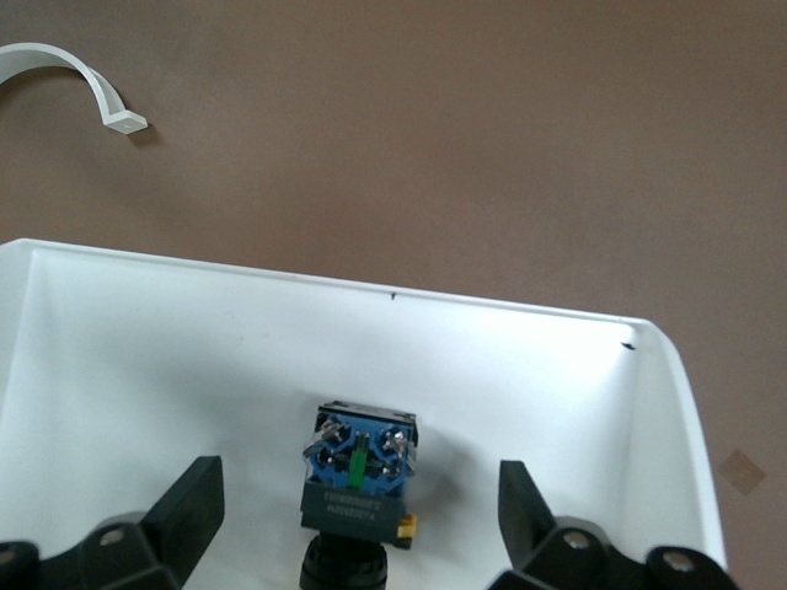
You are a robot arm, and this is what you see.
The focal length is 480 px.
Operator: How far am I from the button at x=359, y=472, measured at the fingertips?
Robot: Something like 0.5 cm.
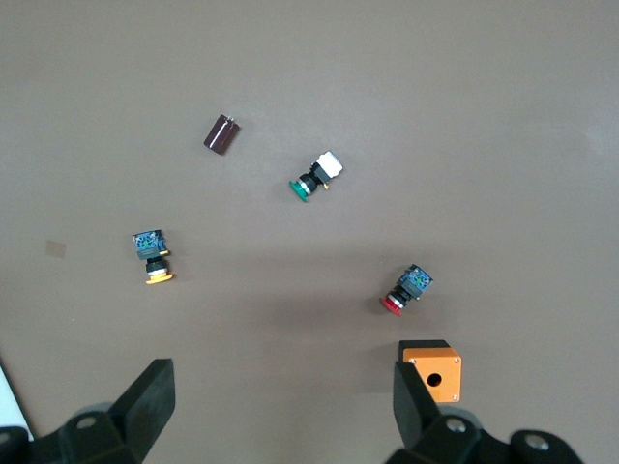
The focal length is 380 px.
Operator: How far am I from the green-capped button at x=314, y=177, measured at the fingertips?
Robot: Something like 40.7 cm.
